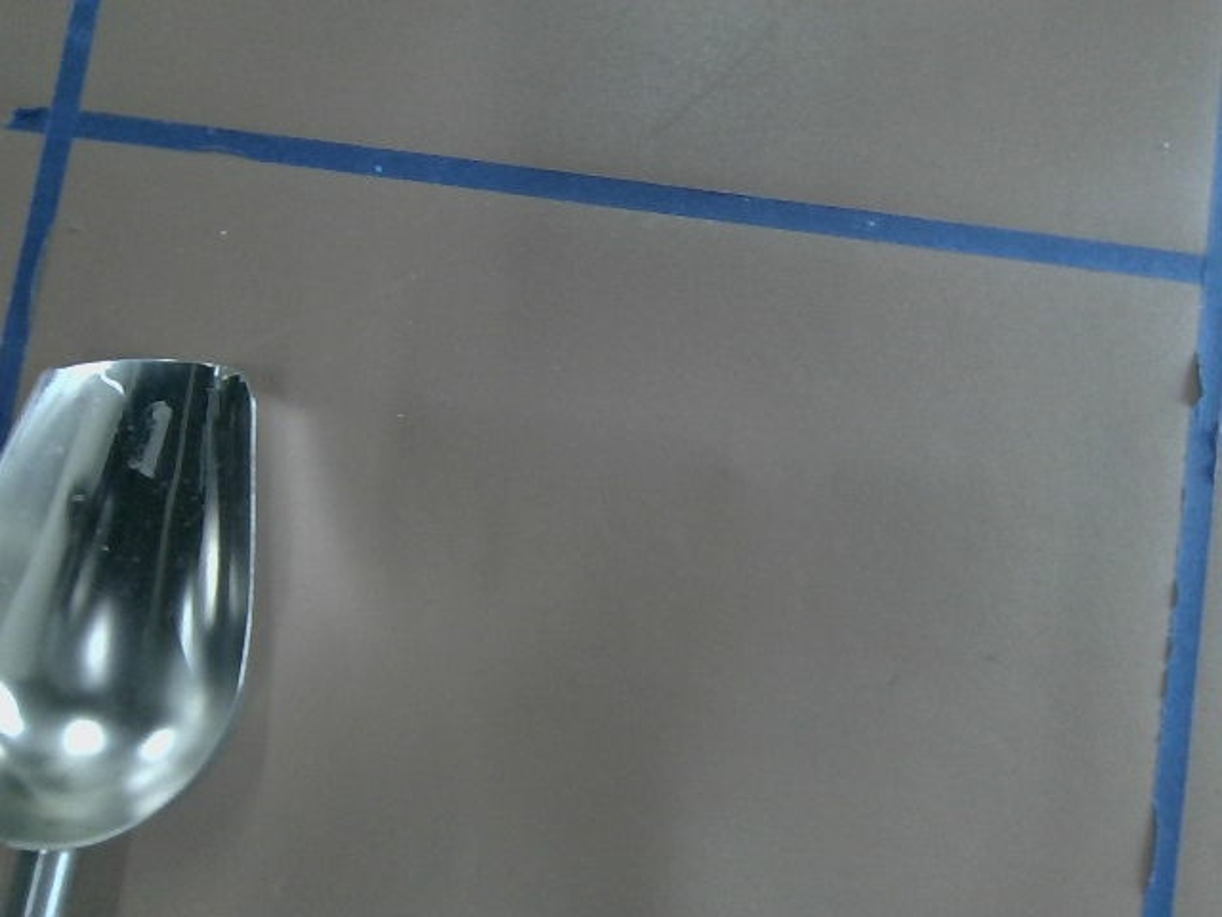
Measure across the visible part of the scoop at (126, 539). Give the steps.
Real size ≈ 14.7 cm
Edge pixels: (126, 360), (126, 828)
Apparent size = 828 − 360 = 468 px
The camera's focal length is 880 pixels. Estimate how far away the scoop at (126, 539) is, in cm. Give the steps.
Distance = focal length × real size / apparent size = 880 × 14.7 / 468 = 27.6 cm
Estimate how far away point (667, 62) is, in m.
0.308
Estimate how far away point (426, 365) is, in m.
0.301
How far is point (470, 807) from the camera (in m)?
0.290
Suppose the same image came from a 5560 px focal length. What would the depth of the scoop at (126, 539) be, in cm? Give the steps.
Distance = focal length × real size / apparent size = 5560 × 14.7 / 468 = 174.6 cm
